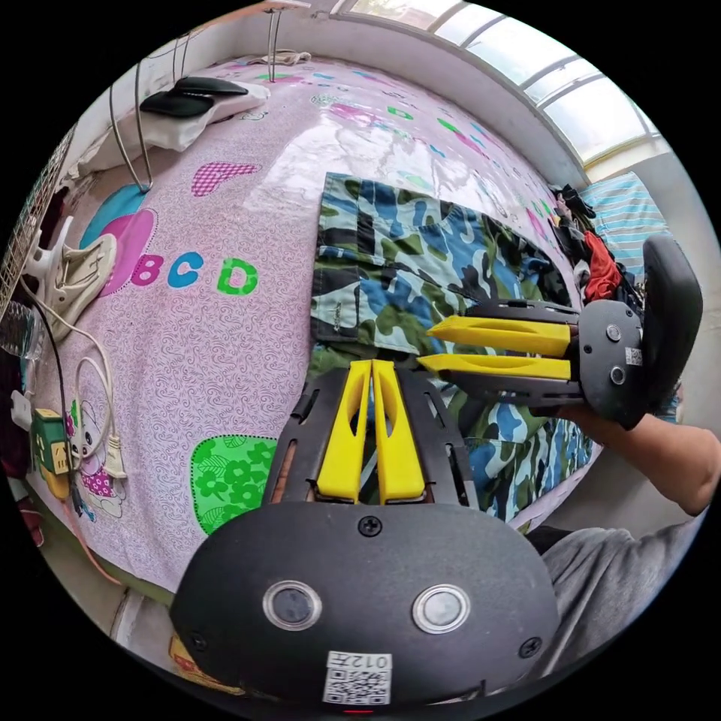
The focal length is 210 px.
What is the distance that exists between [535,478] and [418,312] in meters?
0.385

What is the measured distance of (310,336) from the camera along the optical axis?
18.3cm

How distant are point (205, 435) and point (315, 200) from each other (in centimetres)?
26.7

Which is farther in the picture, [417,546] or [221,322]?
[221,322]

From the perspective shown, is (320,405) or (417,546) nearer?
(417,546)

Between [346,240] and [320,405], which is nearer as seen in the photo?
[320,405]

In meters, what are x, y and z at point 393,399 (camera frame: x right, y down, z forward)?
(0.013, 0.015, 0.096)

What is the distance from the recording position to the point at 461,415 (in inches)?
8.56

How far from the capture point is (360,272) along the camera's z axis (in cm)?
19.6

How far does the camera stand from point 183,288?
0.142 m

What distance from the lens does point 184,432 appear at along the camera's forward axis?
0.426ft

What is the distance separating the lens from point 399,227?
22.3 cm

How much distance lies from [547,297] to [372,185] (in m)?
0.444

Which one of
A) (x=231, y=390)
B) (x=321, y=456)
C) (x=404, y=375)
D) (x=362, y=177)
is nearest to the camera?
(x=321, y=456)

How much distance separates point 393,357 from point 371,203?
7.30 inches

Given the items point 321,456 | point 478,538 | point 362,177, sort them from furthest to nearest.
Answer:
point 362,177
point 321,456
point 478,538

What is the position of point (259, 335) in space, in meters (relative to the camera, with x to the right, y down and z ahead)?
(-0.090, -0.026, 0.166)

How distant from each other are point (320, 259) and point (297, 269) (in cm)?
2.4

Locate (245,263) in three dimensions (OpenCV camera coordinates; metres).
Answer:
(-0.112, -0.096, 0.166)

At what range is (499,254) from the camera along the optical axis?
0.953 feet

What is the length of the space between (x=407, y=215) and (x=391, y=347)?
0.184 m

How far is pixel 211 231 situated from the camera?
15.4cm

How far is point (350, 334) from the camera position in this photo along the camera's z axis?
0.184 m
